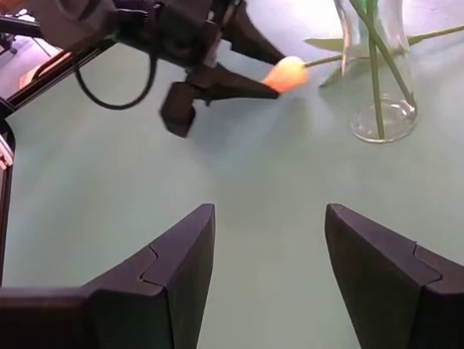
Would the stem seen at (375, 76) need a longer hook than the leaf seen at (325, 43) to pull it in to the camera?
no
If the stem seen at (375, 76) were shoved to the right across the picture, would it head toward the edge or the middle?
the edge
